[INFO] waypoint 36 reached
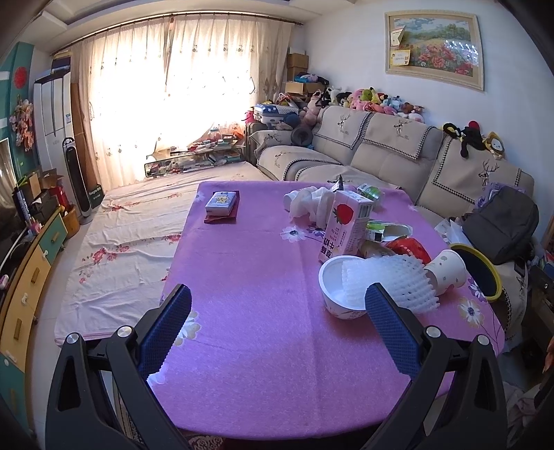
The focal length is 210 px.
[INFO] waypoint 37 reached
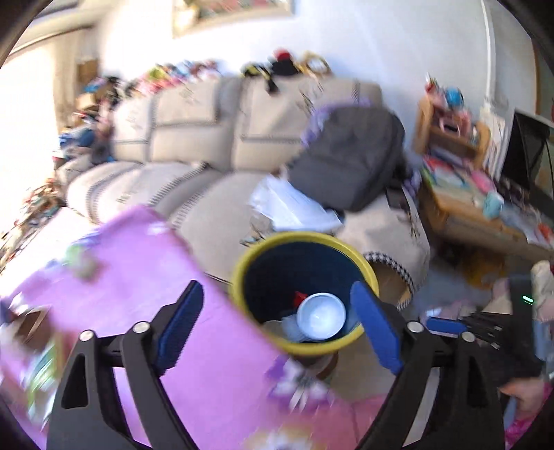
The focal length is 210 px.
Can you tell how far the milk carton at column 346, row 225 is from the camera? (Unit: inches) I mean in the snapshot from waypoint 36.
12
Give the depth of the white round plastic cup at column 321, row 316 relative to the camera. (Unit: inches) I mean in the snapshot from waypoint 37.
16
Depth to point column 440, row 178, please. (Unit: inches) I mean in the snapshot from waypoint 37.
26
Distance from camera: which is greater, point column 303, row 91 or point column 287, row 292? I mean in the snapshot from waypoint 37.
point column 303, row 91
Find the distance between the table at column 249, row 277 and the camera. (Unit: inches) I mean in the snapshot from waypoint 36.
13
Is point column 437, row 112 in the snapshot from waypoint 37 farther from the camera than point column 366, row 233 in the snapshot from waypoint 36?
yes
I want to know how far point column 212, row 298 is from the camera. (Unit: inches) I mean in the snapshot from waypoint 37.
10
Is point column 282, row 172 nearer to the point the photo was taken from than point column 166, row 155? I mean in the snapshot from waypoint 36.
yes
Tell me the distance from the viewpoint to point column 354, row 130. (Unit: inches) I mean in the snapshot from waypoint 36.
69
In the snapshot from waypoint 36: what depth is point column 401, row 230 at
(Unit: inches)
12
